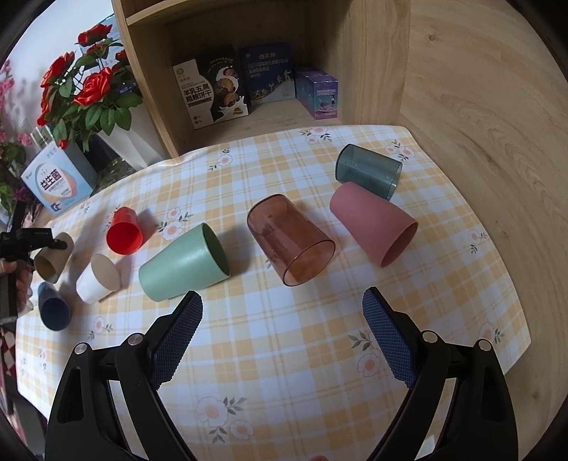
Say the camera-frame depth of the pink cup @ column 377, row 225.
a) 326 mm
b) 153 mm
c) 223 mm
c
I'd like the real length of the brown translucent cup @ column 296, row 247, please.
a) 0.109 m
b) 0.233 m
a
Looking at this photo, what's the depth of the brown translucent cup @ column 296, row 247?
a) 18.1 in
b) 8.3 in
b
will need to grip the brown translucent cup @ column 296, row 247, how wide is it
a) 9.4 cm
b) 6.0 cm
b
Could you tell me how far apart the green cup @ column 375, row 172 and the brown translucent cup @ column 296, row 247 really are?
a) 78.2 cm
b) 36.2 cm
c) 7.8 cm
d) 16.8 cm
d
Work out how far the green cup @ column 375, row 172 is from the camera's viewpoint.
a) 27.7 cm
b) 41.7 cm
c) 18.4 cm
a
